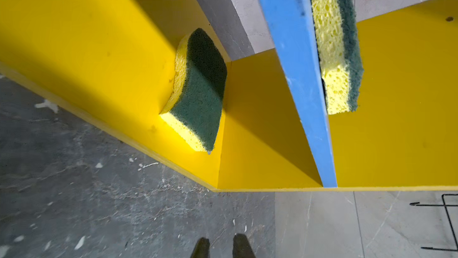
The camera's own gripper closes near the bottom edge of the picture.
side-to-side offset of the green sponge at column 192, row 110 from fingertips
Use centimeters. Number only. Count right as positive.
-2.6
Distance from the jaw tips to the green sponge at column 192, row 110 along the approach axis in centimeters? Number only.
12.5
